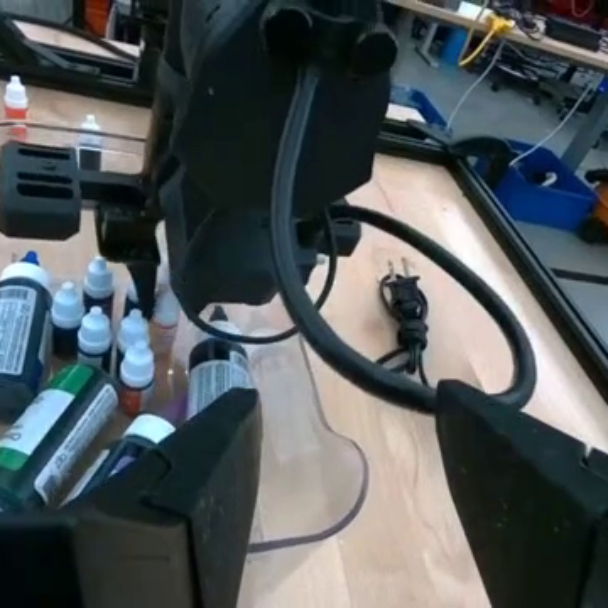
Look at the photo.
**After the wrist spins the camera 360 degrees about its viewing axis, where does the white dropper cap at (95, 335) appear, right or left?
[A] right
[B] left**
B

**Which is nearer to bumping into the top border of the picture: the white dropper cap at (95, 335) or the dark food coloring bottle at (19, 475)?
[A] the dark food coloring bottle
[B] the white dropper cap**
B

